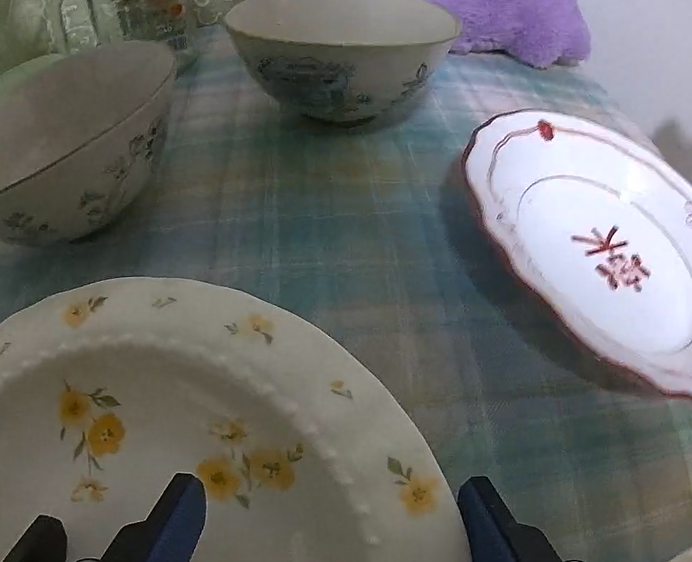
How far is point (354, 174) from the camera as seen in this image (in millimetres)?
221

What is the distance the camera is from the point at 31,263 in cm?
18.3

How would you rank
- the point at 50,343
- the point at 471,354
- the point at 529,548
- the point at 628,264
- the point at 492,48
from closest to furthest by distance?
the point at 529,548 < the point at 50,343 < the point at 471,354 < the point at 628,264 < the point at 492,48

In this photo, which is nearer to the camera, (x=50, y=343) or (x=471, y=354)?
(x=50, y=343)

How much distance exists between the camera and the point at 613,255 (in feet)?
0.634

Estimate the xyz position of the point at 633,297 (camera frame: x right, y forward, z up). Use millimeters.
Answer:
(137, 179, -1)

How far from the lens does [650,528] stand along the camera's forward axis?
119 millimetres

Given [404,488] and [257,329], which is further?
[257,329]

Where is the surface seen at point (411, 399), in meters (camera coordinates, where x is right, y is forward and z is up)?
(0.023, 0.149, -0.041)

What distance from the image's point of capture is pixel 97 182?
0.477ft

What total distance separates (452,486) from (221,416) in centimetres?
7.8

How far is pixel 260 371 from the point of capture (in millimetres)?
111

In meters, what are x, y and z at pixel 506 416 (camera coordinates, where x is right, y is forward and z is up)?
(0.059, 0.146, -0.047)

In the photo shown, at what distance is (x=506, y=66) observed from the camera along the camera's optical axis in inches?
13.00

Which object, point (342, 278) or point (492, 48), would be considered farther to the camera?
point (492, 48)

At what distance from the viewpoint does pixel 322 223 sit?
198 millimetres

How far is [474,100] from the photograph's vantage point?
0.282m

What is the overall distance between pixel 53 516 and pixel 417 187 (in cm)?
21.1

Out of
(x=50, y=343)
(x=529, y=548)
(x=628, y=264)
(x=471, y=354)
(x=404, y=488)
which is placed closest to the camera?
(x=529, y=548)

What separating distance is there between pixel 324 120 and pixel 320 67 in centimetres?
6.9

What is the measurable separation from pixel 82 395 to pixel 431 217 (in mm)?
164

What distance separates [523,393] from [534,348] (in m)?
0.022
